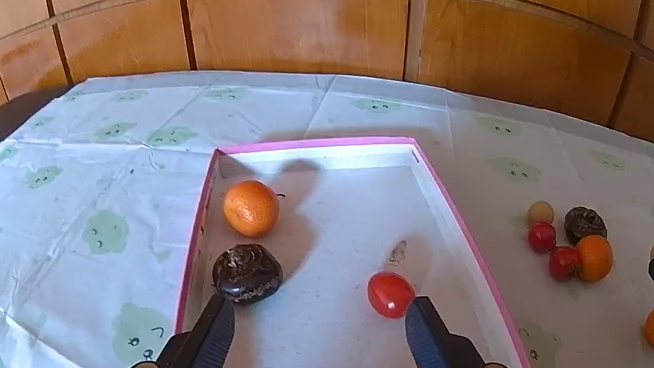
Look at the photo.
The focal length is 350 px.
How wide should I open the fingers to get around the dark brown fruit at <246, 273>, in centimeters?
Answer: My estimate is 4.2 centimeters.
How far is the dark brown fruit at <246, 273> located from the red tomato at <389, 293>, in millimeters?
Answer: Around 86 millimeters, point to point.
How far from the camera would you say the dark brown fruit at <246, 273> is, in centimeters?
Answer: I'd say 20.7 centimeters.
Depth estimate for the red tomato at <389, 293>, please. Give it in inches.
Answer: It's 7.9 inches away.
